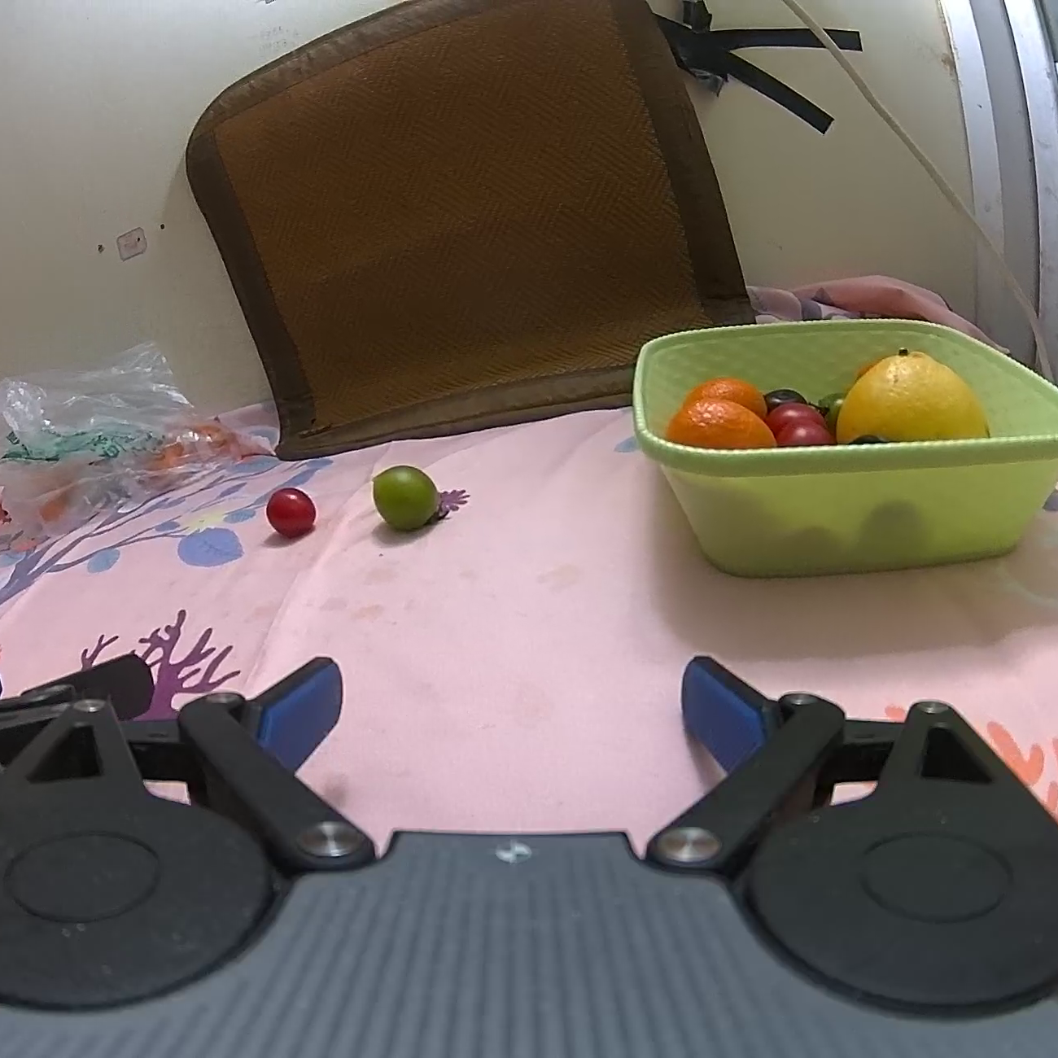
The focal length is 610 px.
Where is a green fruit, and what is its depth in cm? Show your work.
Position in the image: (403, 490)
Opposite edges: (391, 468), (420, 527)
Size in the image = sqrt((420 - 391)**2 + (527 - 468)**2) = 66 px
Real size ~ 3.0 cm
Distance from the camera = focal length * real size / size in the image = 610 * 3.0 / 66 = 27.7 cm
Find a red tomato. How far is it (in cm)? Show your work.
Position in the image: (290, 512)
Opposite edges: (291, 488), (291, 538)
Size in the image = 538 - 488 = 50 px
Real size ~ 2.6 cm
Distance from the camera = focal length * real size / size in the image = 610 * 2.6 / 50 = 31.7 cm
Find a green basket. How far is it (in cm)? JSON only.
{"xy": [846, 509], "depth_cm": 16.2}
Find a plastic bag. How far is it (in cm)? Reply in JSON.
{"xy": [64, 446], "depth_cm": 40.5}
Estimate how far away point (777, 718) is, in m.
0.09
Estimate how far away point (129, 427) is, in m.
0.43
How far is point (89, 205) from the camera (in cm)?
41.1
